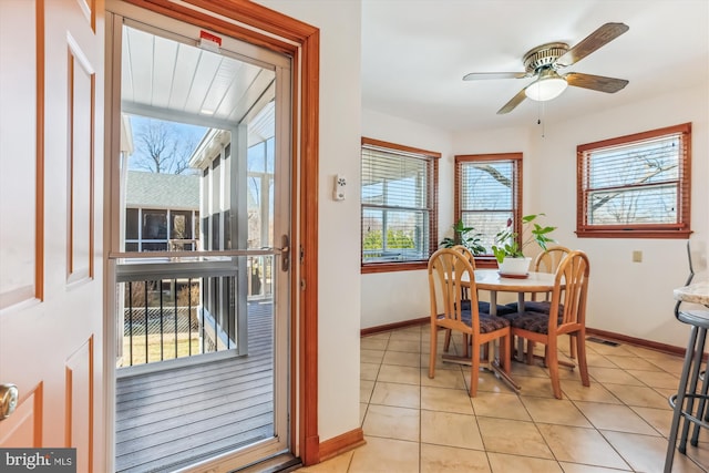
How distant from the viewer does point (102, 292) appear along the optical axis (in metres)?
1.16

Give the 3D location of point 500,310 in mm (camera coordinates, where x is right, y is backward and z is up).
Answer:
(1272, -2830, -648)

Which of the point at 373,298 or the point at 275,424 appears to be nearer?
the point at 275,424

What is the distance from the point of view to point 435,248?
14.0 feet

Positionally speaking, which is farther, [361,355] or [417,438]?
[361,355]

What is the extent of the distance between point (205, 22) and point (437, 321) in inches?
94.4

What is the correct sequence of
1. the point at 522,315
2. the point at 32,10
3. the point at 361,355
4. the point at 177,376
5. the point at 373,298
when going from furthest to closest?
1. the point at 373,298
2. the point at 361,355
3. the point at 522,315
4. the point at 177,376
5. the point at 32,10

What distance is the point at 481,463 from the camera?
160 cm

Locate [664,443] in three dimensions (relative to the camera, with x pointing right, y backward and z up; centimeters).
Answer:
(167, -174, -111)

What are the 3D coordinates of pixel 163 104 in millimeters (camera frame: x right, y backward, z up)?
(-883, -1498, 609)

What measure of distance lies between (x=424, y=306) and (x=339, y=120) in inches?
121

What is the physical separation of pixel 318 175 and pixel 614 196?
142 inches

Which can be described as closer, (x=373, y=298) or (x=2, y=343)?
(x=2, y=343)

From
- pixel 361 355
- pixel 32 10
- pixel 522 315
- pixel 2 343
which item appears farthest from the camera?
pixel 361 355

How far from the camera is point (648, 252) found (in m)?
3.29

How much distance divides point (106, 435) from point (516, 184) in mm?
4471

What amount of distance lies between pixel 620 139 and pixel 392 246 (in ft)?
8.87

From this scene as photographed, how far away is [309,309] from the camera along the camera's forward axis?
1585mm

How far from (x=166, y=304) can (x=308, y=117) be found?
130cm

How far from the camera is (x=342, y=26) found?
1661mm

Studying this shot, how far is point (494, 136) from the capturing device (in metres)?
4.24

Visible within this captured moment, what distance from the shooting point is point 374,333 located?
3.72 meters

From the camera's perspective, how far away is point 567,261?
2.23 m
